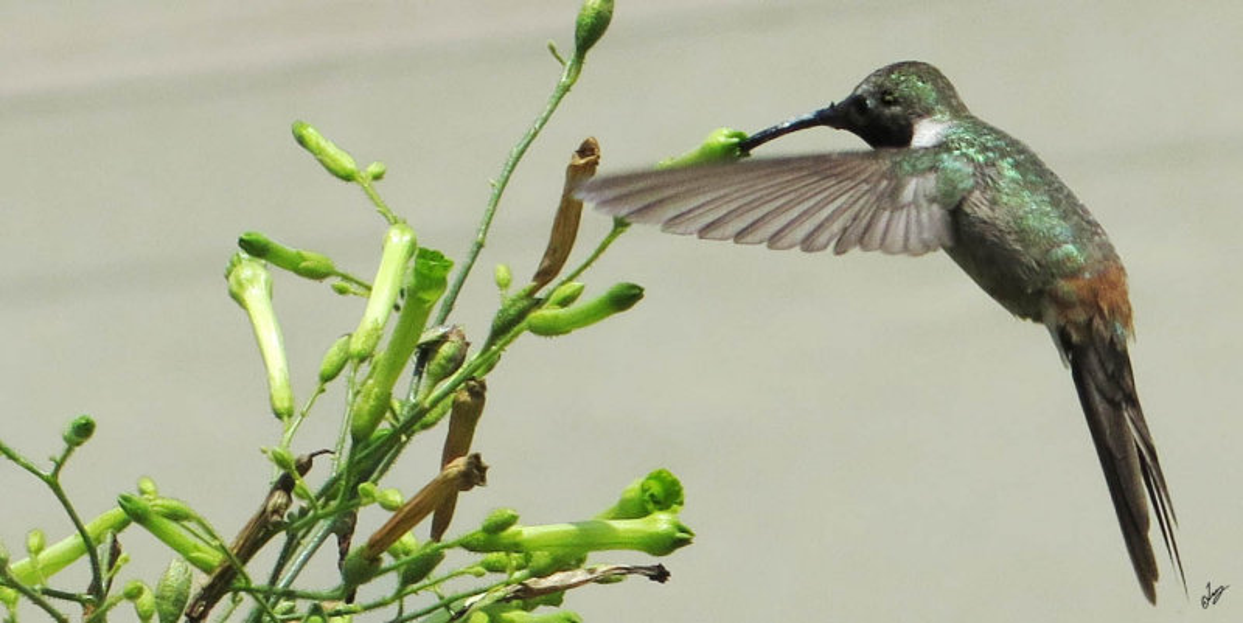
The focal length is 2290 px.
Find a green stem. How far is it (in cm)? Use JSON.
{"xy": [505, 182], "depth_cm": 34.0}
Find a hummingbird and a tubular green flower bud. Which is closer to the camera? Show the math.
Hummingbird: at (959, 219), depth ≈ 45.1 cm
Tubular green flower bud: at (589, 536), depth ≈ 34.2 cm
Depths: 34.2 < 45.1
Closer: tubular green flower bud
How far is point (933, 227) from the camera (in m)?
0.433
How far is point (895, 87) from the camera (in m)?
0.456
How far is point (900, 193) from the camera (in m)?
0.426
